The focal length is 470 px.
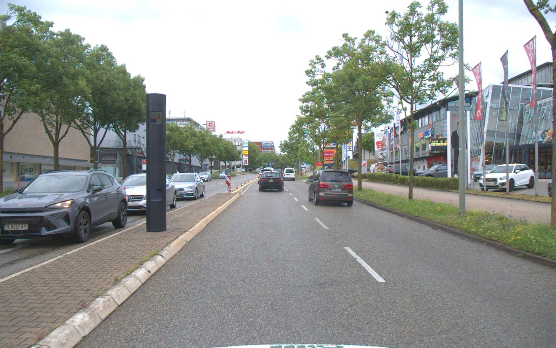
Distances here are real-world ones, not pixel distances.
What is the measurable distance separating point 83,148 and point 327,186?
200 feet

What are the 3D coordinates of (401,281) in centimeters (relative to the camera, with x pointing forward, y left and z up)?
(672, -171, -150)

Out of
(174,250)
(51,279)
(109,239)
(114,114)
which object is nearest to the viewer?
(51,279)

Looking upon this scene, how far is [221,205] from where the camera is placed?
1933 cm

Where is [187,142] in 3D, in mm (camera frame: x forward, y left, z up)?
(70815, 14443, 4103)

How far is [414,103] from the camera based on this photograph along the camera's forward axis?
844 inches

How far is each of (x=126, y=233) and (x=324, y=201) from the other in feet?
37.3

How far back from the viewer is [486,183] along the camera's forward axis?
27442 mm

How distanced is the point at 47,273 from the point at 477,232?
9.26 meters

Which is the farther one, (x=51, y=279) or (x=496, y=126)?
(x=496, y=126)

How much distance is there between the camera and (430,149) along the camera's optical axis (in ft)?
229

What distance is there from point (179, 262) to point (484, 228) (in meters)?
7.38

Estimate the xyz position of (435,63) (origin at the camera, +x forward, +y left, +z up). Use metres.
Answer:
(18.19, -5.96, 4.01)

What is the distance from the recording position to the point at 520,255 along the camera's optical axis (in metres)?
8.83

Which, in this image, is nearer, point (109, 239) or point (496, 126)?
point (109, 239)

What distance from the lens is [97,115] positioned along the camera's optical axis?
39.6 m

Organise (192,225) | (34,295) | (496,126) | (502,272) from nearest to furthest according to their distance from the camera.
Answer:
(34,295)
(502,272)
(192,225)
(496,126)

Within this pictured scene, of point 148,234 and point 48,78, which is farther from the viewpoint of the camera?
point 48,78

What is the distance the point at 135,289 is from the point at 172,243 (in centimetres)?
344

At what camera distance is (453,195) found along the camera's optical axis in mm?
26251

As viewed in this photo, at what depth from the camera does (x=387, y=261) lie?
8130 mm

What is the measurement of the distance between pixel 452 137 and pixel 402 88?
48.6ft

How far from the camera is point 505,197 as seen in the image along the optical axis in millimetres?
22511
